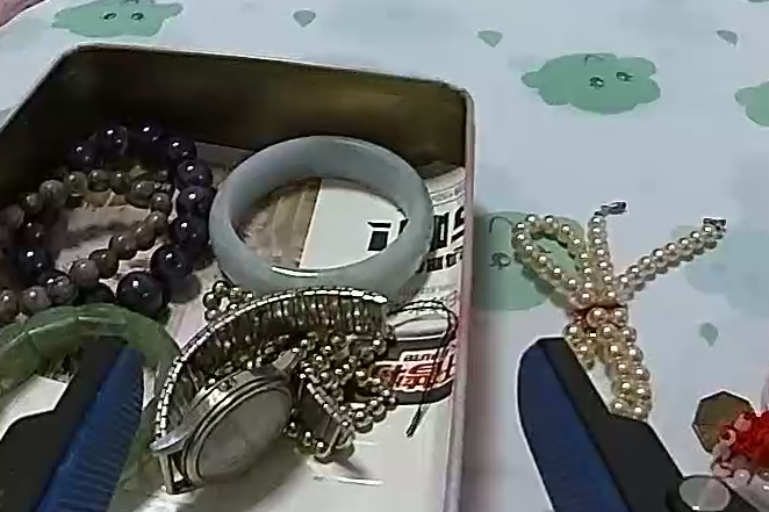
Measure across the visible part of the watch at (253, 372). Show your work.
Actual span ≈ 3.1 cm
Edge pixels: (205, 327), (293, 410)
Apparent span = √((293 - 205)² + (410 - 327)²) = 121 px
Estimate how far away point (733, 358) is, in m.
0.199
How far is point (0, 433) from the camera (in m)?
0.175
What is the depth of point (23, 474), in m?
0.078
